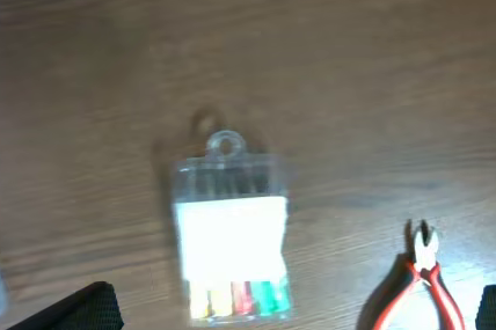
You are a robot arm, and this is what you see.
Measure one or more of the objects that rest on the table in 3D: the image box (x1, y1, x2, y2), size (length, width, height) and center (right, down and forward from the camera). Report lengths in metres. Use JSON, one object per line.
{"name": "clear plastic case", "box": [172, 131, 292, 325], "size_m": [0.132, 0.074, 0.033], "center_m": [-0.010, 0.046, 0.251]}

